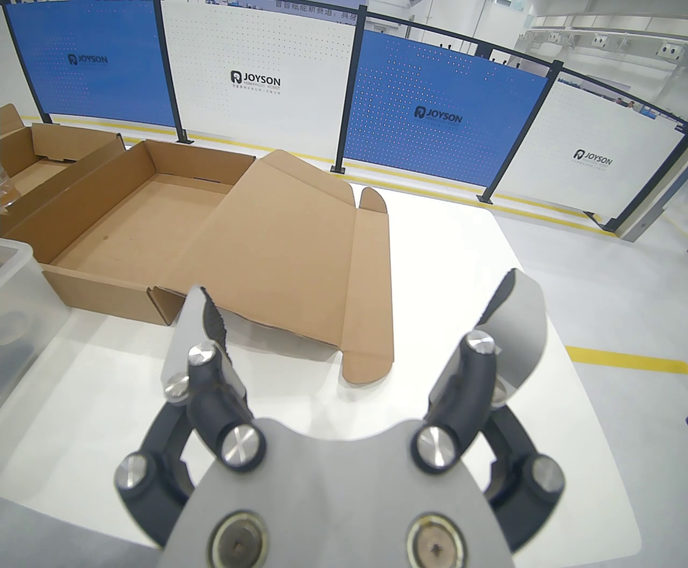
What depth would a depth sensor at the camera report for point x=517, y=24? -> 2.21 m
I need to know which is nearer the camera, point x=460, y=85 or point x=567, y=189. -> point x=460, y=85
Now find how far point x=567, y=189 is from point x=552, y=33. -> 1.60 m
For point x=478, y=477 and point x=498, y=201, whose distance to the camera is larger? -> point x=498, y=201
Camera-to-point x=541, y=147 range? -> 2.12 m
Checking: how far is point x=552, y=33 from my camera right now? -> 2.31 m
